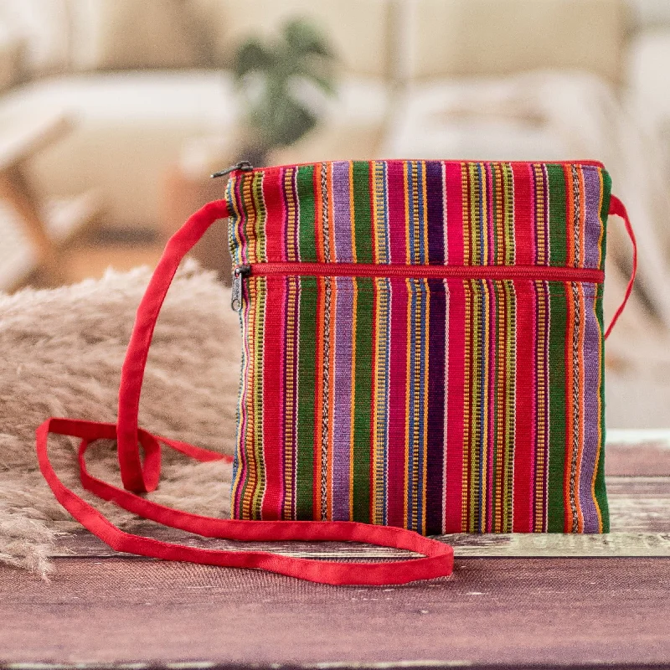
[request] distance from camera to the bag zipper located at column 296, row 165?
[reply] 61.0 centimetres
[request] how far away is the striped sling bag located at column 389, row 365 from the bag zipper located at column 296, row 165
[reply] 11.8 centimetres
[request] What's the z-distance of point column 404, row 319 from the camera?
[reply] 59.8 centimetres
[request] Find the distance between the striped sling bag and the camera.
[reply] 59.8 centimetres
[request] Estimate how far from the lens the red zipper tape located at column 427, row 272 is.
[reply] 60.0 centimetres
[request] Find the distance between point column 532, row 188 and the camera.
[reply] 60.3 centimetres
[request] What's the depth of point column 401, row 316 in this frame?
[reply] 59.8 centimetres
